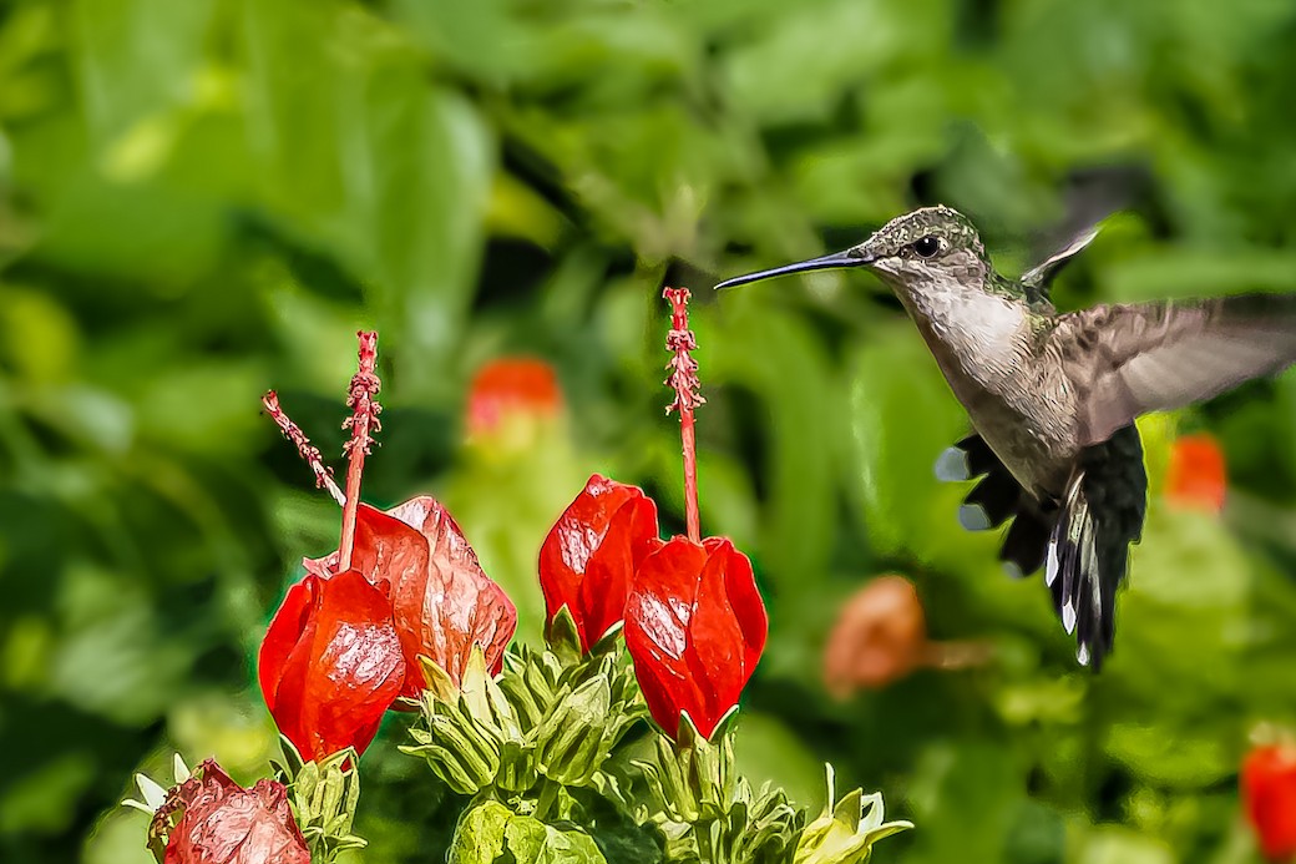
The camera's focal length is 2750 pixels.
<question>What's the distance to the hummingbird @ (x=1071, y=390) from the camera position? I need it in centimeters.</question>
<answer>33.5 cm</answer>
